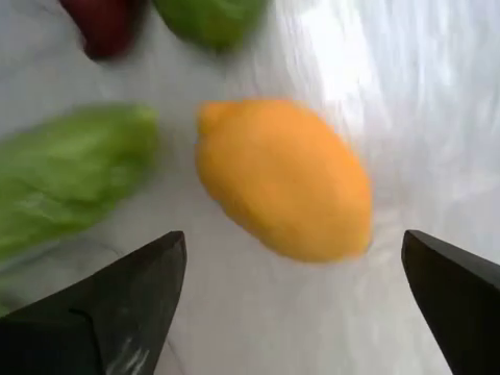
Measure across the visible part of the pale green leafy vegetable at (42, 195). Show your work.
Actual size: about 4.3 cm
Opposite edges: (18, 133), (58, 236)
Apparent size = sqrt((58 - 18)^2 + (236 - 133)^2) = 110 px
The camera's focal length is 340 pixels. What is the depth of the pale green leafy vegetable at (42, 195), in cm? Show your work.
Depth = focal length * actual size / apparent size = 340 * 4.3 / 110 = 13.3 cm
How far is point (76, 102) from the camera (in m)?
0.17
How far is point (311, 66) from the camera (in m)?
0.16
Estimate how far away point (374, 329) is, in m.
0.18
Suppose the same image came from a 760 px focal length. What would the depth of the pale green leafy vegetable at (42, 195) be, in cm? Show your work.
Depth = focal length * actual size / apparent size = 760 * 4.3 / 110 = 29.7 cm
